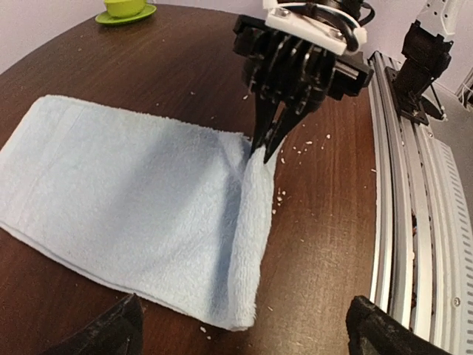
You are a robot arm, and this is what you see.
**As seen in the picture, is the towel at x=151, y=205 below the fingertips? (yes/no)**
no

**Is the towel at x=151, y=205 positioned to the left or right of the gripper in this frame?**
left

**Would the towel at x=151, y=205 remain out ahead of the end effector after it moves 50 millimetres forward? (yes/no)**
yes

